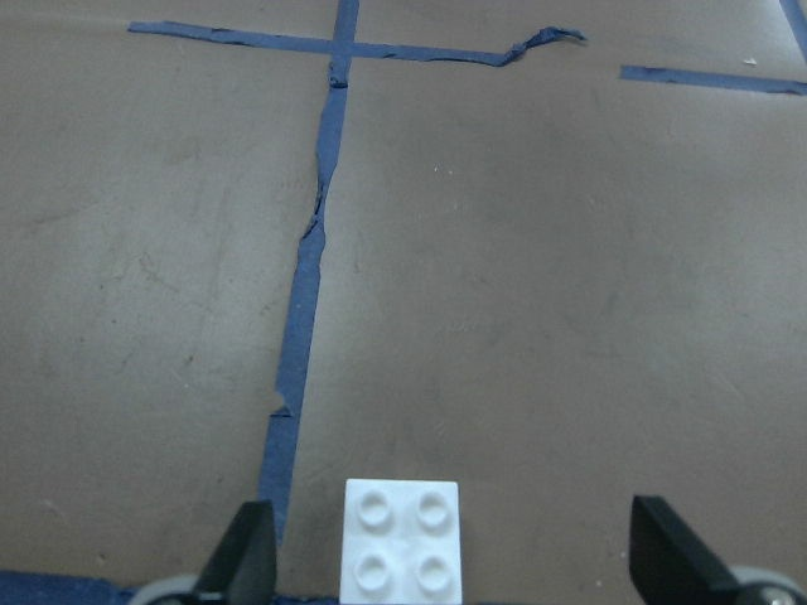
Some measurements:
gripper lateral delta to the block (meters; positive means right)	-0.013
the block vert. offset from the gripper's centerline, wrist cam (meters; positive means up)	-0.009
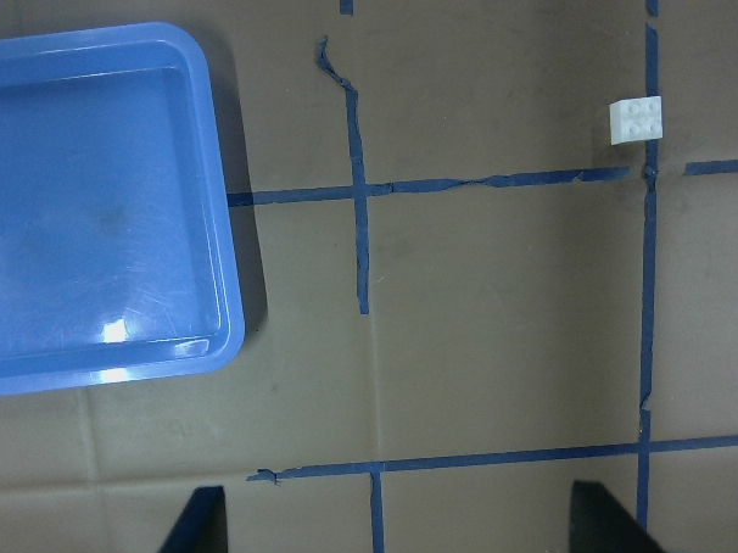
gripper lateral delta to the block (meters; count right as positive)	0.203
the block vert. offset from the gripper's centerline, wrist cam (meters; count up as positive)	0.159
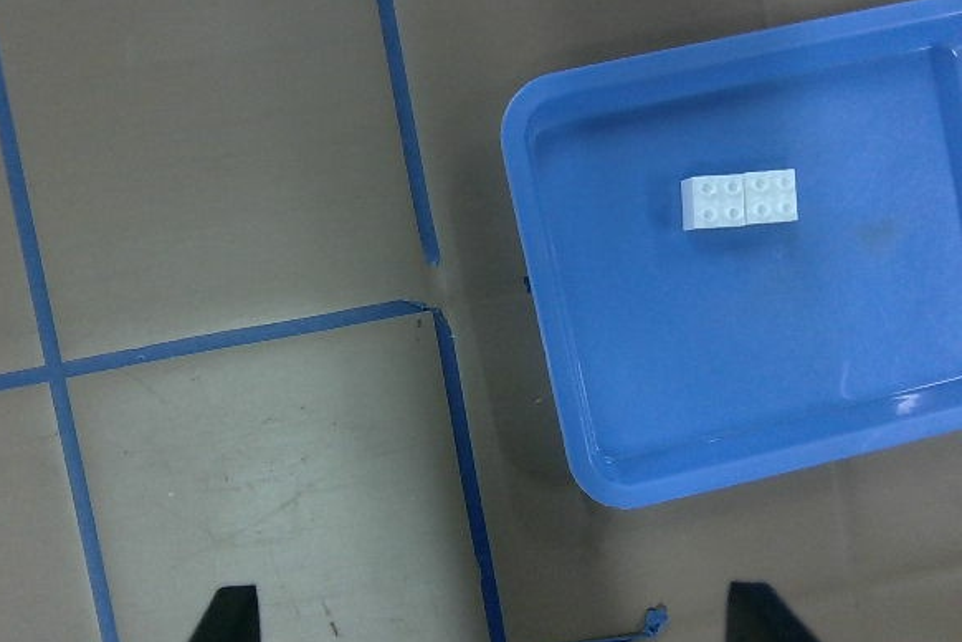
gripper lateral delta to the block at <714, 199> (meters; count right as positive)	0.156
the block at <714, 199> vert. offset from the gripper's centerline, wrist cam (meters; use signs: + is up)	0.094
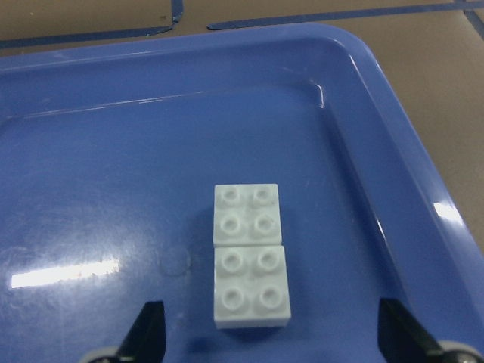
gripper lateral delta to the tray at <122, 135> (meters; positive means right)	-0.088
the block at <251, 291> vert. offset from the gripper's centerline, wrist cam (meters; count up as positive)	0.012
